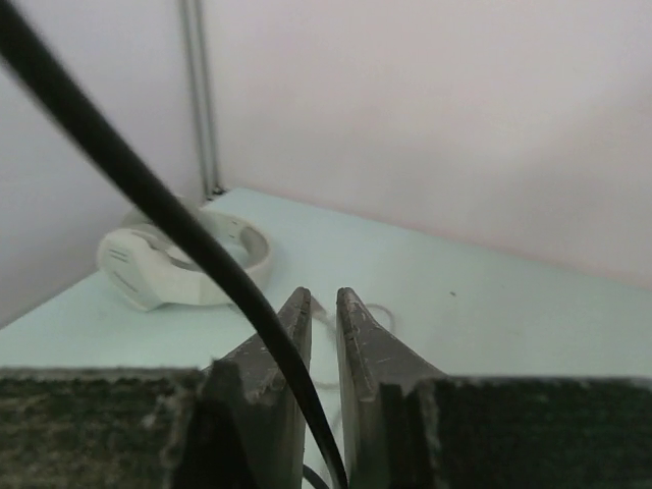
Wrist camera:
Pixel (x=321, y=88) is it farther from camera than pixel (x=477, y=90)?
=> yes
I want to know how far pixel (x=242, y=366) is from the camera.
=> Maybe 8.2 cm.
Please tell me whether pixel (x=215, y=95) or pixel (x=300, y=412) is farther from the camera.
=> Pixel (x=215, y=95), it's more distant.
